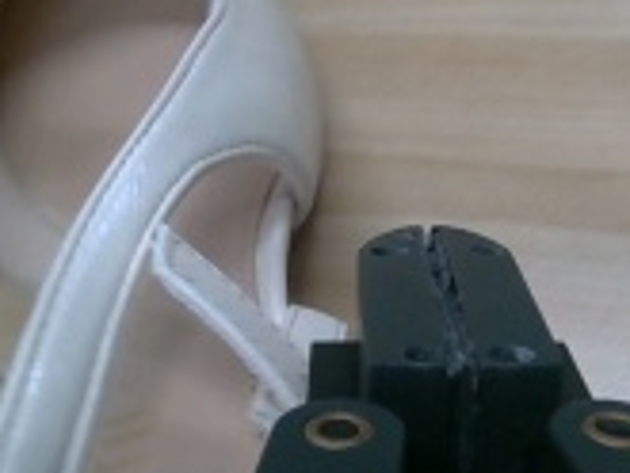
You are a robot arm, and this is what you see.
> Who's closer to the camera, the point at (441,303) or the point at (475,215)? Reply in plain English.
Pretty sure it's the point at (441,303).
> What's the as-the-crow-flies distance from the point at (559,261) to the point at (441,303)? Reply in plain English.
The distance is about 80 millimeters.
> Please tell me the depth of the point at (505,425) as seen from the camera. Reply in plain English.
It's roughly 79 millimeters from the lens.
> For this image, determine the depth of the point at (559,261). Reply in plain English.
Depth: 166 millimeters.
